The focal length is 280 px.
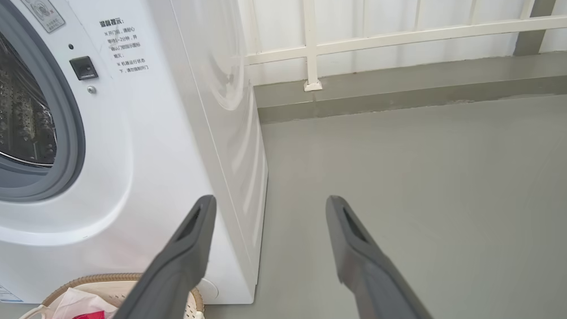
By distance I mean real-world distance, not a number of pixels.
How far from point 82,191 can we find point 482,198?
0.845 meters

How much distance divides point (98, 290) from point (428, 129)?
3.430 feet

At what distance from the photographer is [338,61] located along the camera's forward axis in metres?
1.328

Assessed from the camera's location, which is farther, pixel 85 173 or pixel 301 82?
pixel 301 82

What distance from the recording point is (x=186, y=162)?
320 millimetres

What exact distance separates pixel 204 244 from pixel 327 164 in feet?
2.715

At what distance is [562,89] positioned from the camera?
1087mm

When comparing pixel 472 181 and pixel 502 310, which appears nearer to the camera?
pixel 502 310

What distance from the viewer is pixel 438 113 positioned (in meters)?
1.086

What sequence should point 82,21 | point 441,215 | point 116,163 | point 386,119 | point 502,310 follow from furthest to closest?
point 386,119, point 441,215, point 502,310, point 116,163, point 82,21

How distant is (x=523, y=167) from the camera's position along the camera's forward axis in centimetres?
78.4

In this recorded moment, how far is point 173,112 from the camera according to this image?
0.937 feet

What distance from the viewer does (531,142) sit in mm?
872

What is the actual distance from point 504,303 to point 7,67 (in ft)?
3.805

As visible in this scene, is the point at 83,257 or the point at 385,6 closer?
the point at 83,257

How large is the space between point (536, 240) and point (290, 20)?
106.9 centimetres

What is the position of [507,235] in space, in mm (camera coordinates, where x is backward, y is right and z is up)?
(-610, 478, -163)

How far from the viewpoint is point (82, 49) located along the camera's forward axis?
269mm

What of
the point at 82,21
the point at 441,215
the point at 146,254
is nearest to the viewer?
the point at 82,21

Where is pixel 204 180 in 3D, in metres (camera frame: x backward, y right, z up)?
(-0.335, -0.099, -0.025)

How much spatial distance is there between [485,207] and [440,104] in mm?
573

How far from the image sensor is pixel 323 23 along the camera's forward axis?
1.202 metres

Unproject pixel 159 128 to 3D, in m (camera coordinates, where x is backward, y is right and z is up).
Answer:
(-0.295, -0.135, 0.034)
